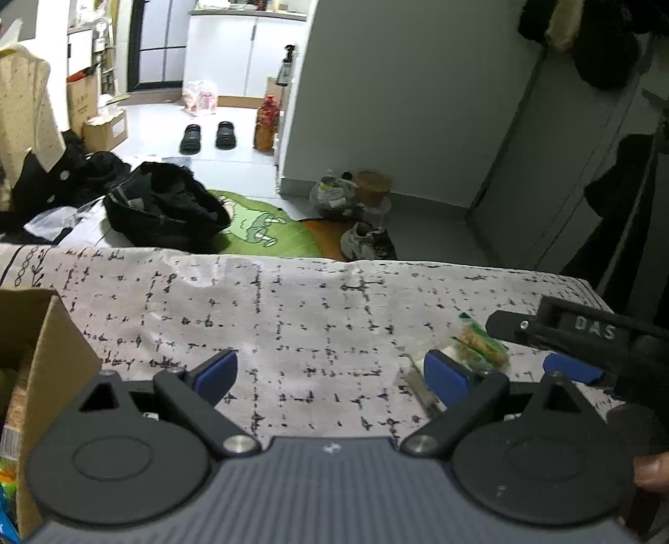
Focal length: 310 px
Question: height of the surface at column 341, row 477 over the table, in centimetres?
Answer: 16.1

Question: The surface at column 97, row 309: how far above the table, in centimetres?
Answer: 0.0

